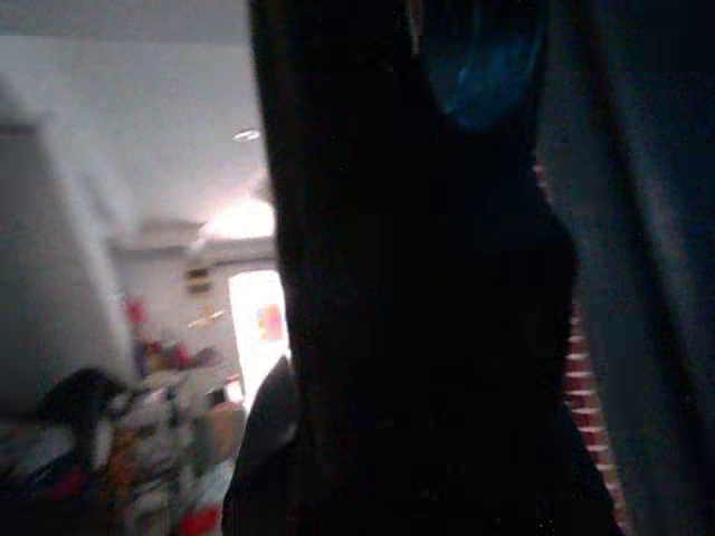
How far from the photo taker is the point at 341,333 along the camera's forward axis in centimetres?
6.3

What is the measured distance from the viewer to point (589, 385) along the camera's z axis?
18.19 inches
